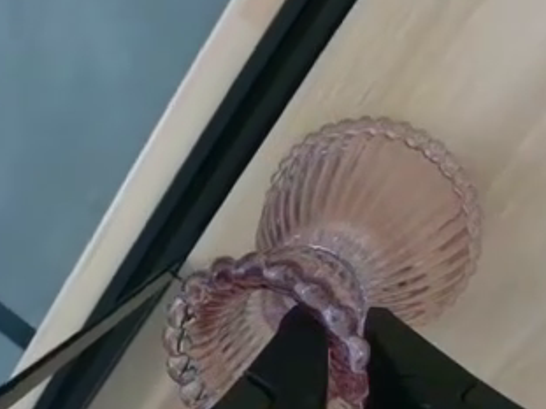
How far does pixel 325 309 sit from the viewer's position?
0.103 metres

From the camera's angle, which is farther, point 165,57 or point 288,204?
point 165,57

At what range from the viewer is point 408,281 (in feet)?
0.631

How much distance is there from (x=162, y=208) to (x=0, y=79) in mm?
1278

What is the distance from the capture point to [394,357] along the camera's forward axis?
3.17 inches

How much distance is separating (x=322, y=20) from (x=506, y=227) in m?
0.097

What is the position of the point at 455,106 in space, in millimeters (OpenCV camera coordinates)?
(62, -33, 192)

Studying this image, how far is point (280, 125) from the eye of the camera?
213mm

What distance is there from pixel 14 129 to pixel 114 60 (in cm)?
31.3

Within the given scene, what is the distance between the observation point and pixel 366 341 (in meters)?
0.094

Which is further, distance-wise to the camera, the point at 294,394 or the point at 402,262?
the point at 402,262

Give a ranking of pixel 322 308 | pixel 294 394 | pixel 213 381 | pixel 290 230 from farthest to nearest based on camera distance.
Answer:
pixel 290 230 → pixel 213 381 → pixel 322 308 → pixel 294 394

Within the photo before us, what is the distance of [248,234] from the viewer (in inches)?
8.79

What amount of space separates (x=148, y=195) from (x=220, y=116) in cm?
4.9

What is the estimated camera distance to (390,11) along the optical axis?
193 mm

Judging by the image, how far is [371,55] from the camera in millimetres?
197

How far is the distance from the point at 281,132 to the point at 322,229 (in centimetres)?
4.7

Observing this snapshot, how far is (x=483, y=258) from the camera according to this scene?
0.650ft

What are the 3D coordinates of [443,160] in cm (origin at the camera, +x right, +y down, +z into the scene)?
(5.7, -1.5, 19.0)

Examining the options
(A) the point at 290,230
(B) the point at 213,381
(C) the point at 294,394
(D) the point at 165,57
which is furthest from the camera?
(D) the point at 165,57

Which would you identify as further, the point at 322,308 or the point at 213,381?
the point at 213,381

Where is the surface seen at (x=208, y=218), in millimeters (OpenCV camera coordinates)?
(-26, 6, 233)
